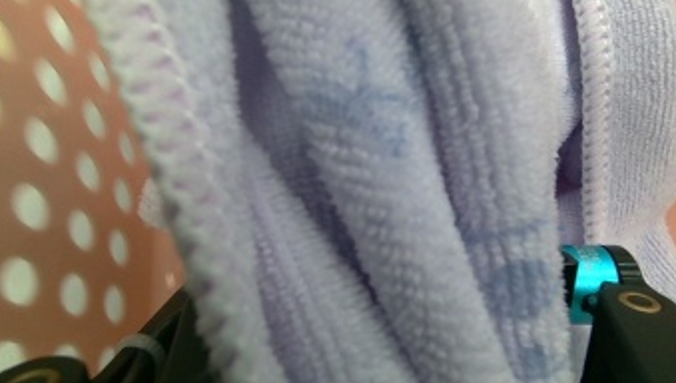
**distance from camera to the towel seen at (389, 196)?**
59 mm

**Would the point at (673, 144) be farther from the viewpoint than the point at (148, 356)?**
yes

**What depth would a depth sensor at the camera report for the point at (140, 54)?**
55 mm

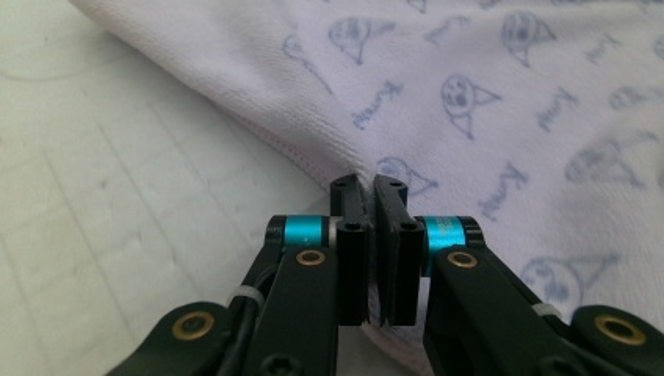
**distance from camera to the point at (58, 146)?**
123 mm

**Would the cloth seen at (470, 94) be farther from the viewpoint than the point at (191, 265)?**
yes

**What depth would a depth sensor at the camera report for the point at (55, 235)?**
108 mm

